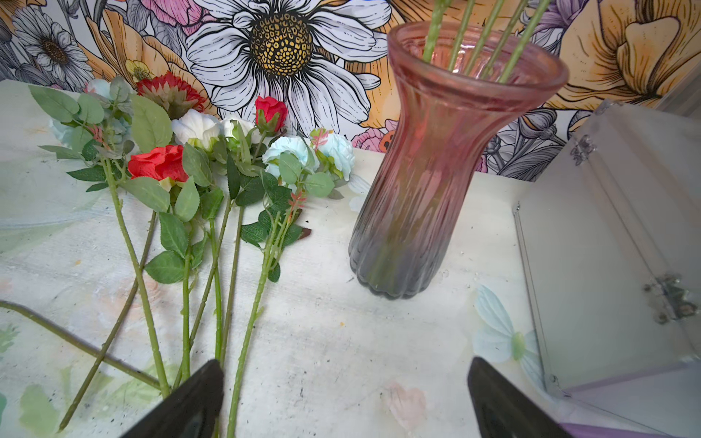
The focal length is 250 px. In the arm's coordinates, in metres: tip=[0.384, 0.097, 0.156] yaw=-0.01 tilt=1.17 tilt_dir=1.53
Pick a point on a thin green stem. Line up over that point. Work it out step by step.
Thin green stem: pixel (106, 161)
Spot straight below the gripper: (331, 414)
Gap right in the image: about -0.323 m
Gap up in the image: about 0.257 m
Image right, in the arm's axes = (cos(yaw), sin(yaw)) = (cos(-0.01), sin(-0.01)) = (1.000, -0.010)
Image up, in the arm's axes = (-sin(yaw), cos(yaw)) = (0.010, 1.000)
Move = gap right * image right + gap up * image up = -0.323 * (1.000, -0.010) + 0.257 * (0.010, 1.000) = (-0.320, 0.260) m
New position = tip + move = (0.384, 0.097) + (-0.320, 0.260) = (0.064, 0.357) m
Distance to move = sqrt((-0.320)^2 + 0.260^2) = 0.412 m
Lined up to begin with (within 0.02 m)? 0.412 >= 0.02, so no
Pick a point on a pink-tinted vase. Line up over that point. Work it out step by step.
Pink-tinted vase: pixel (456, 110)
Spot straight below the gripper: (331, 414)
Gap right in the image: about 0.052 m
Gap up in the image: about 0.102 m
Image right, in the arm's axes = (cos(yaw), sin(yaw)) = (cos(-0.01), sin(-0.01)) = (1.000, -0.010)
Image up, in the arm's axes = (-sin(yaw), cos(yaw)) = (0.010, 1.000)
Move = gap right * image right + gap up * image up = 0.052 * (1.000, -0.010) + 0.102 * (0.010, 1.000) = (0.053, 0.101) m
New position = tip + move = (0.384, 0.097) + (0.053, 0.101) = (0.437, 0.198) m
Distance to move = sqrt(0.053^2 + 0.101^2) = 0.114 m
Lined up to begin with (within 0.02 m)? 0.114 >= 0.02, so no
